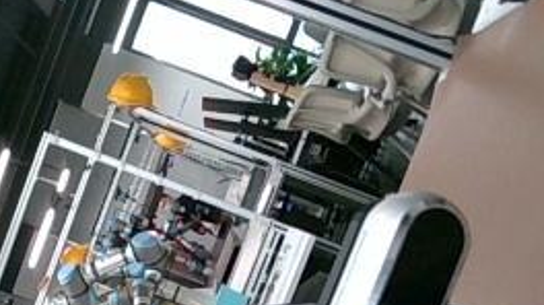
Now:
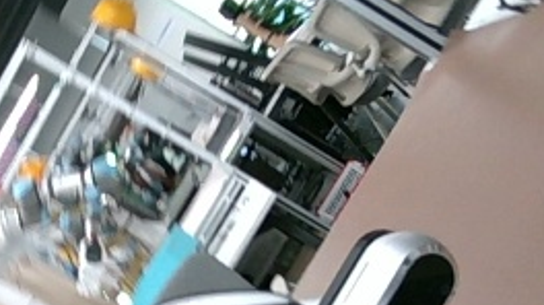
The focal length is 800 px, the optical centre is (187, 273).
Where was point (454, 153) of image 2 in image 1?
[481, 153]
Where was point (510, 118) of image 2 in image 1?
[530, 105]
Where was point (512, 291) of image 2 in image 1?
out of view
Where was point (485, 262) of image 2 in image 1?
[531, 252]
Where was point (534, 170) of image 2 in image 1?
out of view
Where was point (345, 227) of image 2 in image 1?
hidden
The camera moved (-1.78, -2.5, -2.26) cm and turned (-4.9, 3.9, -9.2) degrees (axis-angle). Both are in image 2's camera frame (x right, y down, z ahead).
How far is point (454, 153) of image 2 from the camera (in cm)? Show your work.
Same point in image 1: (481, 153)
Lens distortion: small
With the camera's turn undone = (481, 153) rotated by (4.9, -3.9, 9.2) degrees = (445, 130)
Shift in y = 130 − 153 = -23 px
Pixels from centre = 130 − 273 = -143 px
Depth = (focal length × move down − pixels from centre × move ahead) ÷ shift = (800 × (-2.5) − (-143) × (-2.26)) ÷ (-23) = (-2000 − 323.18) ÷ (-23) = -2323.18 ÷ (-23) = 101.0 cm
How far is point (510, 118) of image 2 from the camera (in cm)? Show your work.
Same point in image 1: (530, 105)
Lens distortion: small
With the camera's turn undone = (530, 105) rotated by (4.9, -3.9, 9.2) degrees = (501, 91)
Shift in y = 91 − 118 = -27 px
Pixels from centre = 91 − 273 = -182 px
Depth = (focal length × move down − pixels from centre × move ahead) ÷ shift = (800 × (-2.5) − (-182) × (-2.26)) ÷ (-27) = (-2000 − 411.32) ÷ (-27) = -2411.32 ÷ (-27) = 89.3 cm
